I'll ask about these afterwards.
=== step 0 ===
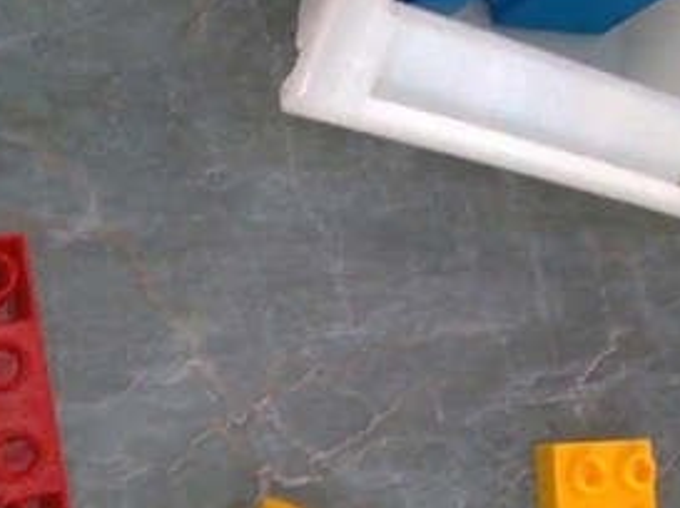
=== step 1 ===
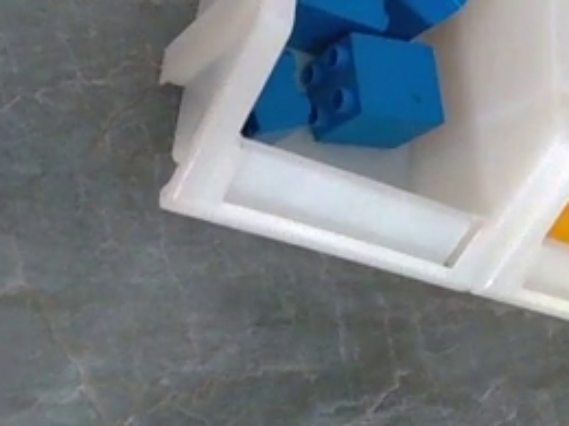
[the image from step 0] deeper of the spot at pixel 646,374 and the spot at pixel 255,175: the spot at pixel 646,374
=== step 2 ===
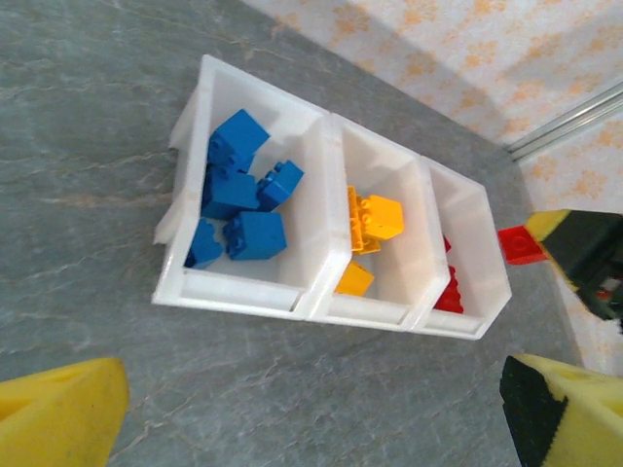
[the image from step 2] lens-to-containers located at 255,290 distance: 28.0 cm
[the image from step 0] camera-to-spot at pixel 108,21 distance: 22.2 cm
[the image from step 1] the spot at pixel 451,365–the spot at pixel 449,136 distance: 8.7 cm
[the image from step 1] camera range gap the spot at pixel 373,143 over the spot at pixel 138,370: 5.8 cm
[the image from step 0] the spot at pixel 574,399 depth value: 25.3 cm
